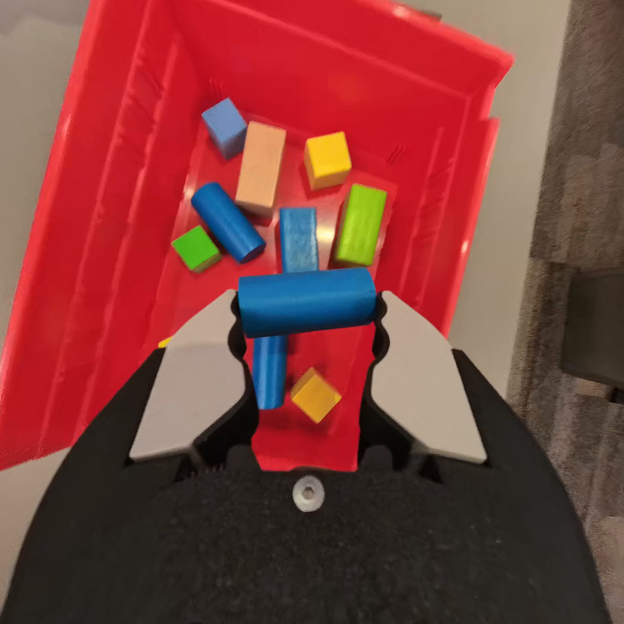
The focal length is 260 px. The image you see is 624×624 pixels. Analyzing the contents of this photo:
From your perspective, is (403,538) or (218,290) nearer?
(403,538)

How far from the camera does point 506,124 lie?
262 millimetres

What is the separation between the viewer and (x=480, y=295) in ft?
0.869

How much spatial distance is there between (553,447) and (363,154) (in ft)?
4.683

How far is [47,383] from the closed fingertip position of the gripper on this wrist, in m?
0.153

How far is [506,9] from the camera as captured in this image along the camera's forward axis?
25.6 cm

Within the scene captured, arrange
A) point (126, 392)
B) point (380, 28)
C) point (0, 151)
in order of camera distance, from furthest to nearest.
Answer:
point (0, 151), point (380, 28), point (126, 392)

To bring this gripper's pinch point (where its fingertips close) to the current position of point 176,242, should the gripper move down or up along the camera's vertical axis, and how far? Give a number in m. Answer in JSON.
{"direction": "up", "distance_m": 0.044}

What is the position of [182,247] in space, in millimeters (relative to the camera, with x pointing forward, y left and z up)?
(203, 100, 50)

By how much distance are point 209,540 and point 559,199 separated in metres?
1.472

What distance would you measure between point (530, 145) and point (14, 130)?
18.33 inches

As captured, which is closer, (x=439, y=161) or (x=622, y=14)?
(x=439, y=161)

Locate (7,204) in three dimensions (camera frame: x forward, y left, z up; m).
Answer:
(0.212, 0.247, 0.087)

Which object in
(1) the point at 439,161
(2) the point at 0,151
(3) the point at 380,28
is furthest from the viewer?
(2) the point at 0,151

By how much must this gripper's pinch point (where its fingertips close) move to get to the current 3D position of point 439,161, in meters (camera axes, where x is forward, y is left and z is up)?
(0.043, -0.092, 0.098)

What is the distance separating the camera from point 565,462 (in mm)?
1073

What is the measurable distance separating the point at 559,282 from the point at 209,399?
140.5 centimetres

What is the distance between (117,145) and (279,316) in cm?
14.3

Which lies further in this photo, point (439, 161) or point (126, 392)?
point (439, 161)

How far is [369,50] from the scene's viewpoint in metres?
0.160

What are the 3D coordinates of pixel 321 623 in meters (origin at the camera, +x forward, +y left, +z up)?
(0.036, -0.001, -0.043)

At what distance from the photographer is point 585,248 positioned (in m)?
1.046

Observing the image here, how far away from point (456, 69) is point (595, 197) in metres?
1.398

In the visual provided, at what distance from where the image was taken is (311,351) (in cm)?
24.4

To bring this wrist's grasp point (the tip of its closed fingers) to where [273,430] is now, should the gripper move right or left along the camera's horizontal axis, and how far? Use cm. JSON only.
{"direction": "left", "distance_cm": 3.4}

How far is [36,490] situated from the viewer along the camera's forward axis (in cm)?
22.1

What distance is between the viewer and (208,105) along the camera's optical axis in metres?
0.225
